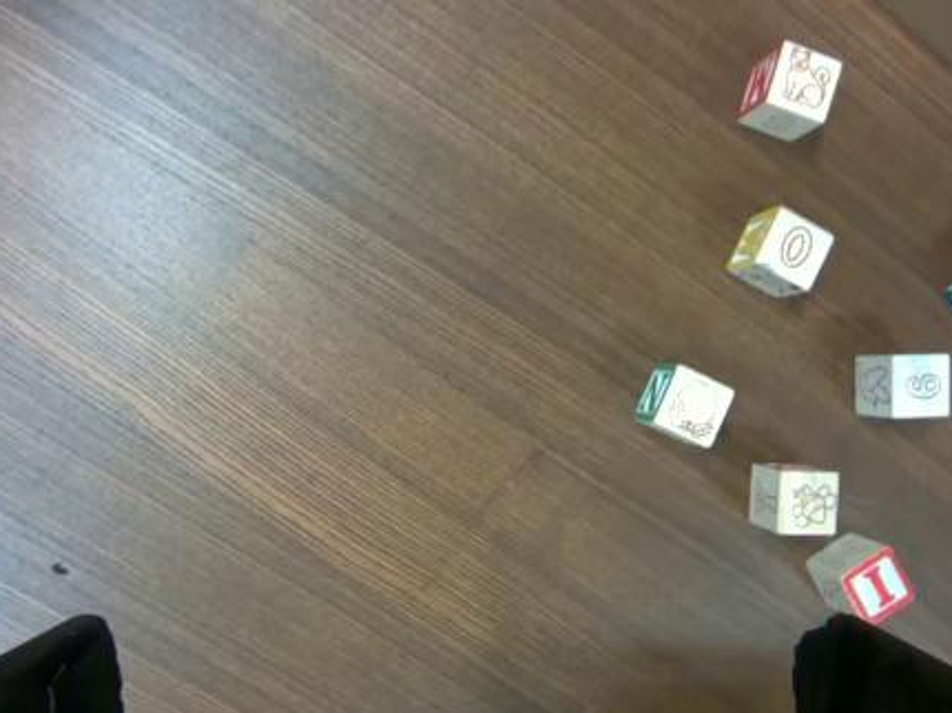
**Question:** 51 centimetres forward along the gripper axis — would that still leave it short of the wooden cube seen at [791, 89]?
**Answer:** No

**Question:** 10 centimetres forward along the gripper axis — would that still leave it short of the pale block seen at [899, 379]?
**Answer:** Yes

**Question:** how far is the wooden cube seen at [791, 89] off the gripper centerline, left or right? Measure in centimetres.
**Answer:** right 14.7

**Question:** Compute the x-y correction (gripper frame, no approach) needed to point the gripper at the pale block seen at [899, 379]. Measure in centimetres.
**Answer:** right 20.4 and down 6.9

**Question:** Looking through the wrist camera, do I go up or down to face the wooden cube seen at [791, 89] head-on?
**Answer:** up

